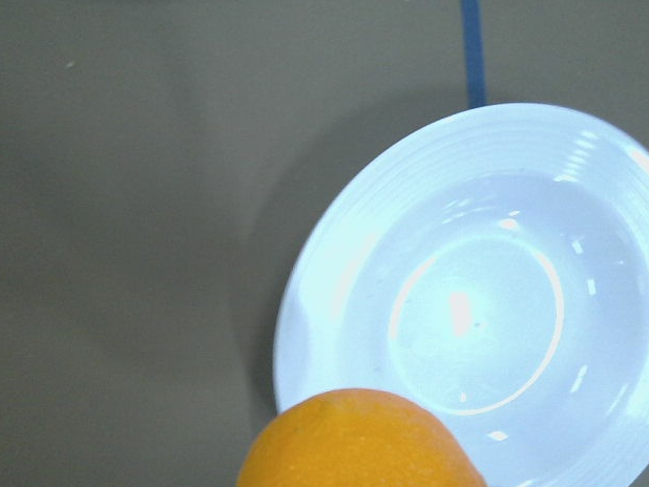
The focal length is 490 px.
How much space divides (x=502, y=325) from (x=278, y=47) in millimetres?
181

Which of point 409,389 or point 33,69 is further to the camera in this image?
point 409,389

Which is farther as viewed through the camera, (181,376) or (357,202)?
(181,376)

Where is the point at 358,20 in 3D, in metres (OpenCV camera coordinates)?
(0.016, -0.108, 0.235)

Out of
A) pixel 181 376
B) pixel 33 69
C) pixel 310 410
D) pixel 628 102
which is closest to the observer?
pixel 310 410

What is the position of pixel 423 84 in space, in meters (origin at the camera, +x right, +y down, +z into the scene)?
(0.050, -0.080, 0.244)

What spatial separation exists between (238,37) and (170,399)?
18.0cm

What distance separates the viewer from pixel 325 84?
0.774 feet

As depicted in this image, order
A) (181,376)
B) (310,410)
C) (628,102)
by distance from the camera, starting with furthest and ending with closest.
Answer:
(628,102), (181,376), (310,410)

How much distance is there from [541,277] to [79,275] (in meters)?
0.232

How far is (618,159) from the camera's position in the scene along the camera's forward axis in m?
0.233

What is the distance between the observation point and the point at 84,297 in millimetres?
232

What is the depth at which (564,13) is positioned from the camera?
0.252m

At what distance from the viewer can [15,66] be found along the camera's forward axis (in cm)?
21.3

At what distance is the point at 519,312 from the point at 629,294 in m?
0.059

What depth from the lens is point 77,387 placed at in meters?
0.237

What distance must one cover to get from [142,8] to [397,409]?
0.657 feet

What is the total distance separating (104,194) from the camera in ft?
0.744

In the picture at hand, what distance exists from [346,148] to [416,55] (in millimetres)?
58

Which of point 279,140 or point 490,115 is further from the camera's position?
point 279,140

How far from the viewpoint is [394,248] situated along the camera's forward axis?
0.233m

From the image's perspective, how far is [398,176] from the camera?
21.7 centimetres

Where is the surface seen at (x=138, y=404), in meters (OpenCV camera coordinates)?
(-0.093, 0.080, 0.243)
